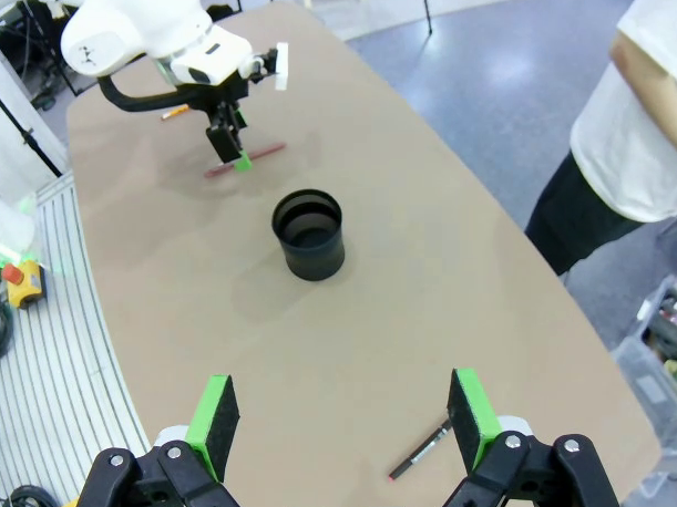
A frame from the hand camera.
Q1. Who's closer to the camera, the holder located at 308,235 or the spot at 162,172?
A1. The holder located at 308,235.

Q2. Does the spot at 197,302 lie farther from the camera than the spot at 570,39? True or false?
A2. False.

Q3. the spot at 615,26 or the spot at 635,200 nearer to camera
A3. The spot at 635,200.

